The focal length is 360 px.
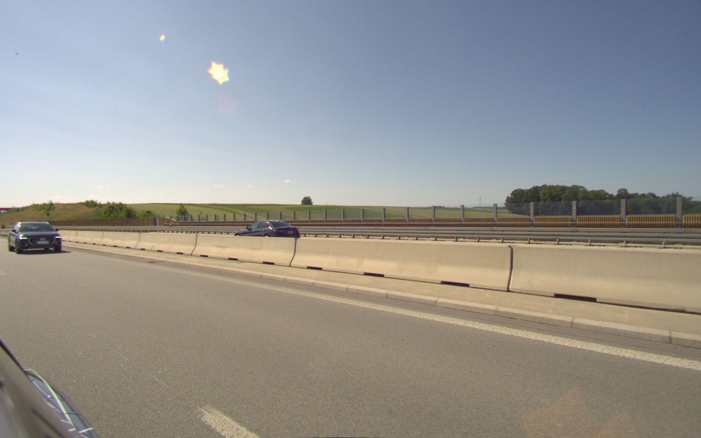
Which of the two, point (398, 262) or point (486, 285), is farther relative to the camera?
point (398, 262)

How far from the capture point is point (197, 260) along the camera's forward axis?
46.0ft

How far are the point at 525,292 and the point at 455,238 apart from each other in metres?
15.3

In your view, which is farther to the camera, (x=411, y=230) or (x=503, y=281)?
(x=411, y=230)

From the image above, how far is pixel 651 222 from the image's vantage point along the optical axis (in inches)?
651

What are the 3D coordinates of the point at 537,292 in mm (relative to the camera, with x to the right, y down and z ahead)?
(3295, 1238, 6220)

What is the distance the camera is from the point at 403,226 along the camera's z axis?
25.2m

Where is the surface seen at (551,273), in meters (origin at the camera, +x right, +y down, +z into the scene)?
(3.50, 0.93, 6.19)

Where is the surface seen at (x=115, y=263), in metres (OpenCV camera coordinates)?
(-9.65, 1.87, 15.29)

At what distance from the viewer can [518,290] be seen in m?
6.38

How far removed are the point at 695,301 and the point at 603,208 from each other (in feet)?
50.4

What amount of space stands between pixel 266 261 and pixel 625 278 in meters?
8.83

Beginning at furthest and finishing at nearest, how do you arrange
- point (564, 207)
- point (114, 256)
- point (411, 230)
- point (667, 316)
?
point (411, 230) > point (564, 207) > point (114, 256) > point (667, 316)

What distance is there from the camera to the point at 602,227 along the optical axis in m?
17.7

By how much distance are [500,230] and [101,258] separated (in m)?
21.1

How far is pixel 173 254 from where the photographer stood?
51.0 feet

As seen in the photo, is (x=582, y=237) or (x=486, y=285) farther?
(x=582, y=237)

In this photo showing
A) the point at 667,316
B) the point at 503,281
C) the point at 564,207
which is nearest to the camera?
the point at 667,316

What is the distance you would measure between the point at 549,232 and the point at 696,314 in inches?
616

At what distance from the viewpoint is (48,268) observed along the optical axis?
13607 millimetres

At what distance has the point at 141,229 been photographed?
2237 inches

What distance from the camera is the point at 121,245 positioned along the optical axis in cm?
2006

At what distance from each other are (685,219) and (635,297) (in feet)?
49.4
